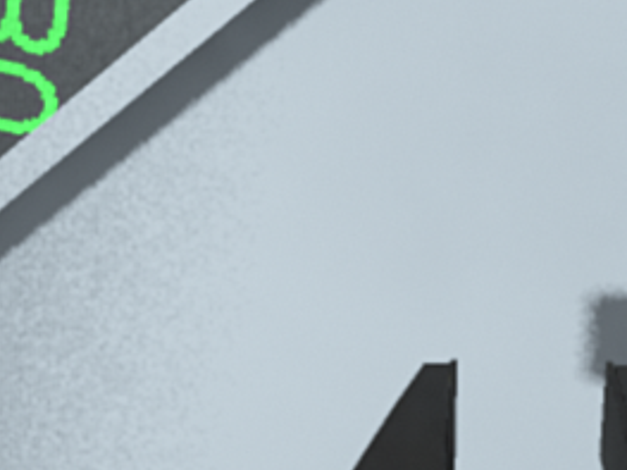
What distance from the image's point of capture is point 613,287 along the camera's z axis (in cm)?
15.1

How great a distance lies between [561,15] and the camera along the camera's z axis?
13.6cm

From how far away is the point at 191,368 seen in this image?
0.549ft

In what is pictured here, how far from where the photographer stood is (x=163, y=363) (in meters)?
0.168

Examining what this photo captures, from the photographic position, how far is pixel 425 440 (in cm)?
11.7

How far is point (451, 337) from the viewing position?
159 mm

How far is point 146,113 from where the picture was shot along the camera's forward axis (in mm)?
152

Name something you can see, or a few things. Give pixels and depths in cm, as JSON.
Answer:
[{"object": "tray", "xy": [296, 275], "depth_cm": 15.8}]
